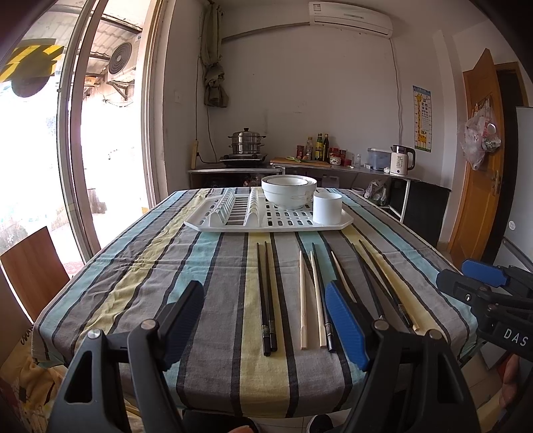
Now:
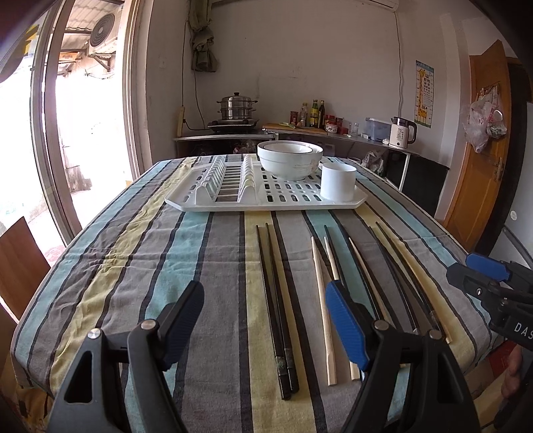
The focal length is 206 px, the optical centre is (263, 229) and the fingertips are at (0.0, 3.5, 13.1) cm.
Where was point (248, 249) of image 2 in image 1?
[249, 259]
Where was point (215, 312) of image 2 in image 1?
[220, 298]
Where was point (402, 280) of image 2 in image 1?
[374, 283]
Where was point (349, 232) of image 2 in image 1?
[333, 248]
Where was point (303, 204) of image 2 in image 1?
[297, 227]
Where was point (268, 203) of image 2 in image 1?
[268, 227]
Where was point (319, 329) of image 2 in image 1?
[297, 312]
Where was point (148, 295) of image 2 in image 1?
[170, 287]
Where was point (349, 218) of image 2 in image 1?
[335, 238]
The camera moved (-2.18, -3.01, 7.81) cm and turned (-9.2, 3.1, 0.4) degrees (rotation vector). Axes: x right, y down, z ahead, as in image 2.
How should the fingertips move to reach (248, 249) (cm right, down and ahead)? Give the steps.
In image 1: (249, 259)
Lens distortion: small
Corrected for the turn = (249, 259) rotated by (9.2, -3.1, -0.4) degrees = (238, 226)
Shift in y = 226 − 249 = -23 px
Pixels from centre = 226 − 229 = -3 px
Depth = (focal length × move down − pixels from centre × move ahead) ÷ shift = (206 × (-3.01) − (-3) × 7.81) ÷ (-23) = (-620.06 − (-23.43)) ÷ (-23) = -596.63 ÷ (-23) = 25.9 cm
Right of the camera = (x − centre x) × depth ÷ focal length = (248 − 263) × 25.9 ÷ 206 = -1.9 cm
Down from the camera = (y − centre y) × depth ÷ focal length = (249 − 229) × 25.9 ÷ 206 = 2.5 cm
Offset = (right, down, depth) − fingertips = (-1.9, 2.5, 25.9) − (0.0, 3.5, 13.1) = (-1.9, -1.0, 12.8) cm
If I closed now, would that point be between the fingertips? no
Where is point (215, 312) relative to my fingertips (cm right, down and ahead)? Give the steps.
In image 1: (220, 298)
Lens distortion: small
Corrected for the turn = (220, 298) rotated by (9.2, -3.1, -0.4) degrees = (211, 264)
Shift in y = 264 − 312 = -48 px
Pixels from centre = 264 − 229 = 35 px
Depth = (focal length × move down − pixels from centre × move ahead) ÷ shift = (206 × (-3.01) − 35 × 7.81) ÷ (-48) = (-620.06 − 273.35) ÷ (-48) = -893.41 ÷ (-48) = 18.6 cm
Right of the camera ≈ -4.7 cm
Down from the camera ≈ 8.2 cm
Offset = (right, down, depth) − fingertips = (-4.7, 8.2, 18.6) − (0.0, 3.5, 13.1) = (-4.7, 4.7, 5.5) cm
If I closed now, would that point be between the fingertips? no
